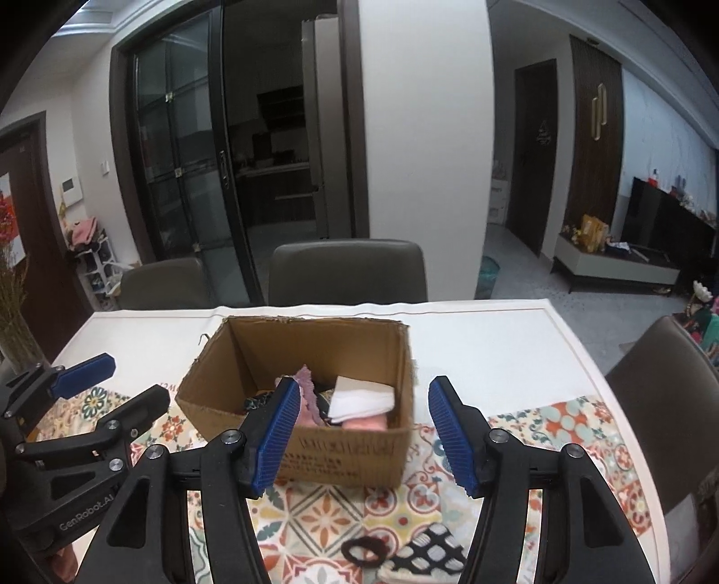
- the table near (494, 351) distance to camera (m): 0.47
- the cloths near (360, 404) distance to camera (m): 0.33
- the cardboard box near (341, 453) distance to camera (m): 0.23
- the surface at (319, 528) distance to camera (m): 0.25
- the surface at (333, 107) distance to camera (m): 1.12
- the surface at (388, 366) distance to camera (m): 0.36
